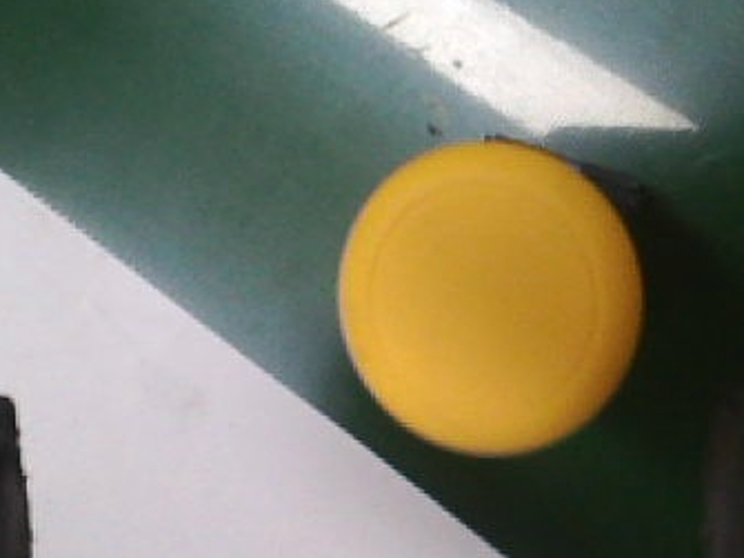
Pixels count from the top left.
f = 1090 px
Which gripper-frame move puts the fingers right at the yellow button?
right: 12mm, up: 14mm and forward: 20mm

